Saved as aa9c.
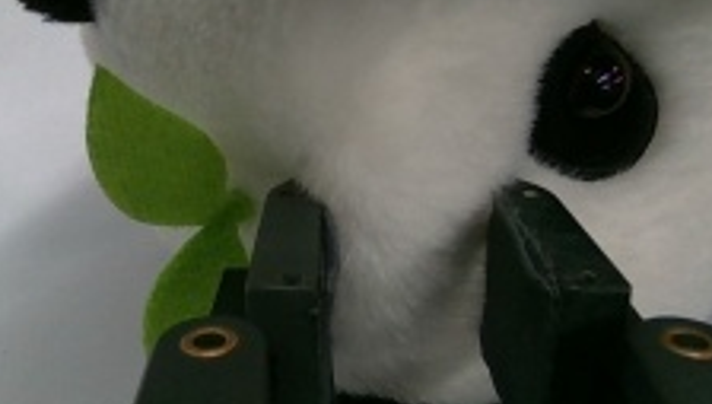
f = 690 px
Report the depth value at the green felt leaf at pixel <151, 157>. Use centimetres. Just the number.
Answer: 10.7
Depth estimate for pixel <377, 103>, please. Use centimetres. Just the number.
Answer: 11.1
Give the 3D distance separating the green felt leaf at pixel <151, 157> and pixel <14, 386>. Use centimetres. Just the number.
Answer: 6.9
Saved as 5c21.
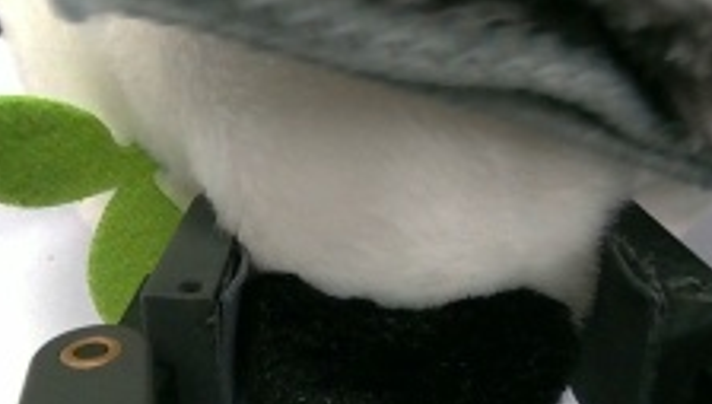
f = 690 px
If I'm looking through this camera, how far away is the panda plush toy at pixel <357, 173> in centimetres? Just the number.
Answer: 7.7
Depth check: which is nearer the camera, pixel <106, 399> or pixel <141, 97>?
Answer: pixel <106, 399>
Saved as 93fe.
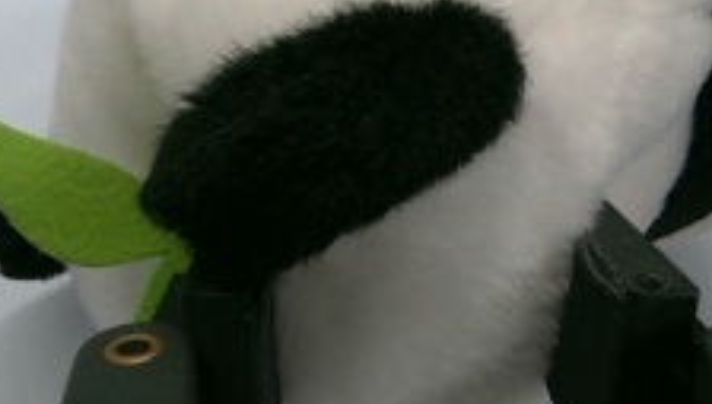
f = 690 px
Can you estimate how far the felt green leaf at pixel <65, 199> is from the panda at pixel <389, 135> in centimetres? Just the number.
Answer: 5.0
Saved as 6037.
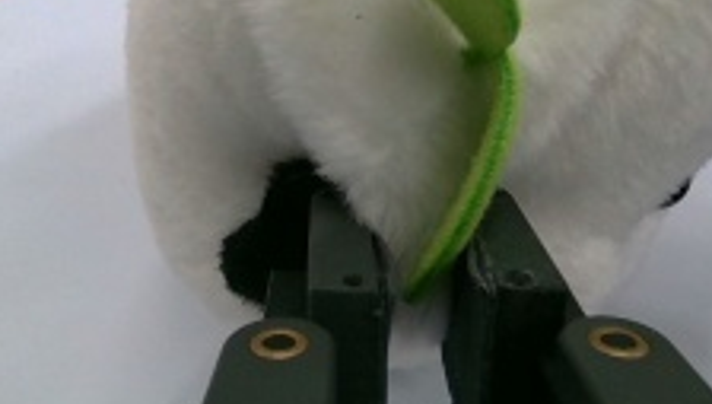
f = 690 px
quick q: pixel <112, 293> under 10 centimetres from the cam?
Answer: No
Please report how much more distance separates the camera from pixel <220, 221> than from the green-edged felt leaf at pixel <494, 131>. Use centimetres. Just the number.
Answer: 2.9
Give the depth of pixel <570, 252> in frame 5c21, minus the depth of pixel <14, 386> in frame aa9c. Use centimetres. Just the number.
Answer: -5.6
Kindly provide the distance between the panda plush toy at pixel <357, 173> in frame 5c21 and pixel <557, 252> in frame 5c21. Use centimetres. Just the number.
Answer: 2.8
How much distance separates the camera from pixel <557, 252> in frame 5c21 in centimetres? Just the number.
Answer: 8.5
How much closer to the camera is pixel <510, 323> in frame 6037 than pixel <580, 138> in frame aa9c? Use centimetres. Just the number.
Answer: 2.2
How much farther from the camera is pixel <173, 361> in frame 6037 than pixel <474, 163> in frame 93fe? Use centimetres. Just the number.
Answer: 12.3
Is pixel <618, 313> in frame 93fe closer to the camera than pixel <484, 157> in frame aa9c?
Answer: Yes
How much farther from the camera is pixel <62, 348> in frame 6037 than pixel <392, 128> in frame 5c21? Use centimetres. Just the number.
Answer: 14.0
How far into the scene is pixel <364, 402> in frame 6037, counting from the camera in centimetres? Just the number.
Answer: 8.0
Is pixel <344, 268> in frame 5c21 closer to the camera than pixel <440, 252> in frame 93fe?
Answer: Yes
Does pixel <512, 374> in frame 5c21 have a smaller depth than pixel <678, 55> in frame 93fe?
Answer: Yes
